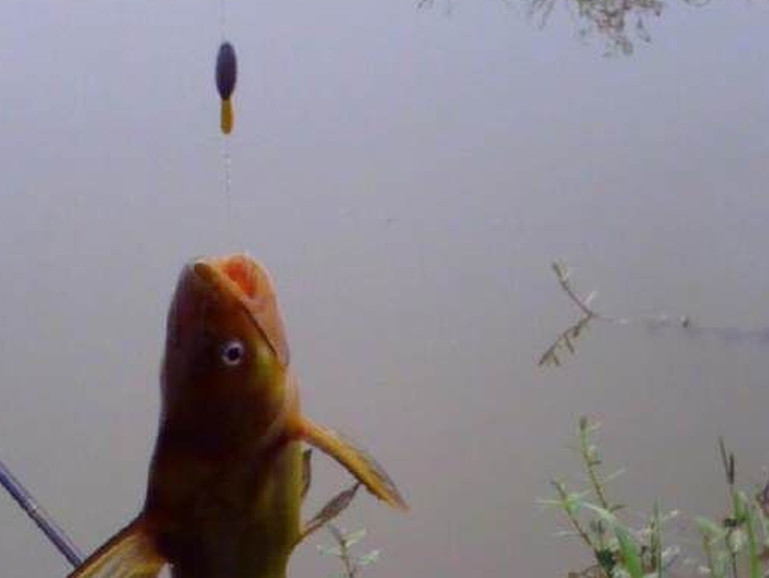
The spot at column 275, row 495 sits 52.3 cm from the camera.
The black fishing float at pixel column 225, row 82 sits 52.0 cm from the camera.
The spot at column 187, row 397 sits 51.1 cm from the camera.
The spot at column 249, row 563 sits 51.9 cm from the camera.
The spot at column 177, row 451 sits 51.3 cm from the camera.
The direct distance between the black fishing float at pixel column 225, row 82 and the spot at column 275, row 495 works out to 12.3 cm.
